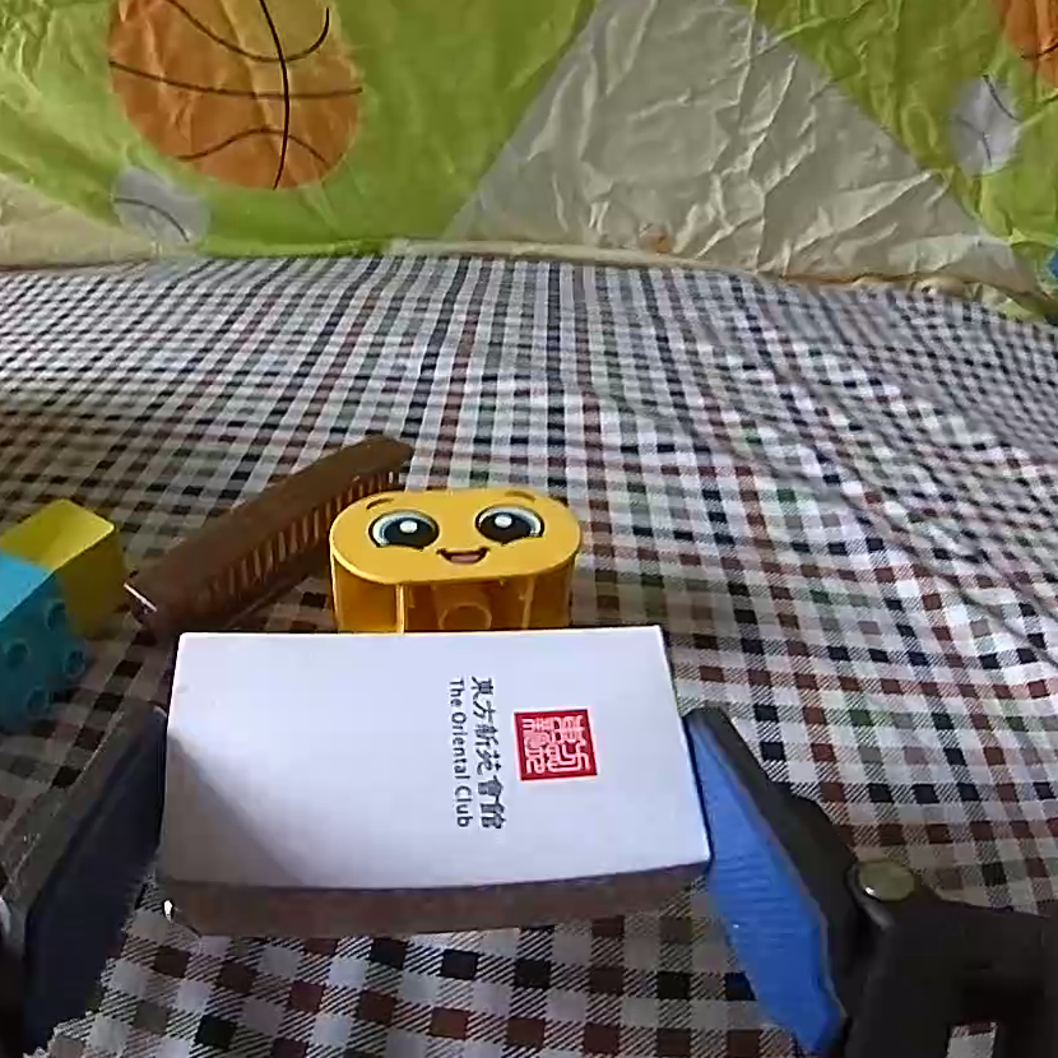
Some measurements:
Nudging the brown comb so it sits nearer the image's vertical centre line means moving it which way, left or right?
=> right
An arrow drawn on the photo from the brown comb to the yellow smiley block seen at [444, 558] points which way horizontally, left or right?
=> right
